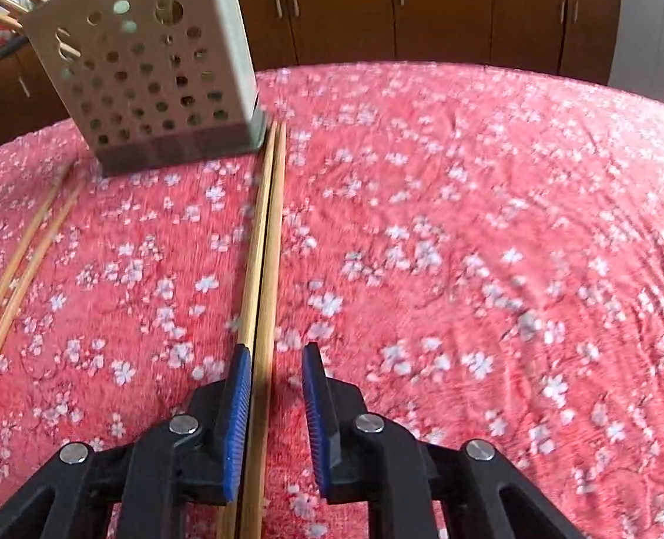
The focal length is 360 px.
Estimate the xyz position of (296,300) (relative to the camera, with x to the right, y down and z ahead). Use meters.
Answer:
(-0.015, 0.013, 0.154)

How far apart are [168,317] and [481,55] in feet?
5.020

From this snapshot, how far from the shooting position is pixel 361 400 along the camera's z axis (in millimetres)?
92

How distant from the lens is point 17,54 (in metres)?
0.860

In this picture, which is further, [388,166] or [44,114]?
[44,114]

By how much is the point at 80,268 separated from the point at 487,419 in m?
0.215

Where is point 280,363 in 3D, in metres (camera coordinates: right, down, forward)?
(-0.019, 0.036, 0.136)

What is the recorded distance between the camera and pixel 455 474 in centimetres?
6.8

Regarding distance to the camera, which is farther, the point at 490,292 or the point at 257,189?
the point at 257,189

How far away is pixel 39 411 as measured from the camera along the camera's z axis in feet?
0.387

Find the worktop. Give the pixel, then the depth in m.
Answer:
[513, 236], 0.170 m

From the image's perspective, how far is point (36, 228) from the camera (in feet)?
0.652

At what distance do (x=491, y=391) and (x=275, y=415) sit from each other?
8.1 cm

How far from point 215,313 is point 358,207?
90 millimetres

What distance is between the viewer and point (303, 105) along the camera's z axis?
10.33 inches

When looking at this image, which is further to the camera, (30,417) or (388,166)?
(388,166)

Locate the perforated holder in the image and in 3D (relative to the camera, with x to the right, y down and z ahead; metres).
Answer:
(160, 77), at (-0.097, -0.114, 0.175)

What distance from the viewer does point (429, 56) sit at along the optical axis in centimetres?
120.3

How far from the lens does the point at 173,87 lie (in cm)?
18.3
